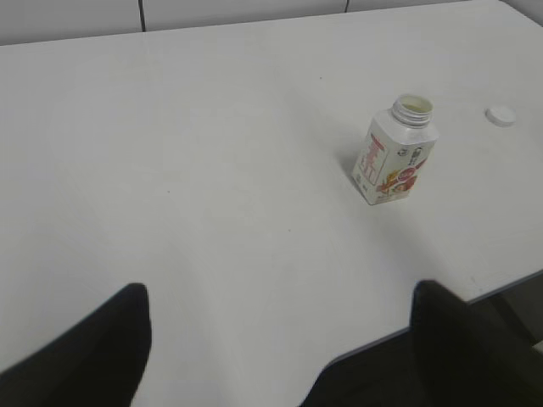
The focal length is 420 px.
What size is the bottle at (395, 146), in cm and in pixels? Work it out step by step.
Actual size ≈ 12.4 cm
Edges: (367, 201), (421, 97)
Apparent size = √((421 − 367)² + (201 − 97)²) = 117 px
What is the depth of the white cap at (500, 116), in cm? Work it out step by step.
Actual size ≈ 4.2 cm
Edges: (487, 117), (515, 115)
Apparent size = √((515 − 487)² + (117 − 115)²) = 28 px
Distance = focal length × actual size / apparent size = 420 × 4.2 / 28 = 63.0 cm
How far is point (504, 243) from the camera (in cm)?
45.5
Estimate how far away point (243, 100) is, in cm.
58.2
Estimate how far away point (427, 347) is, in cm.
10.3
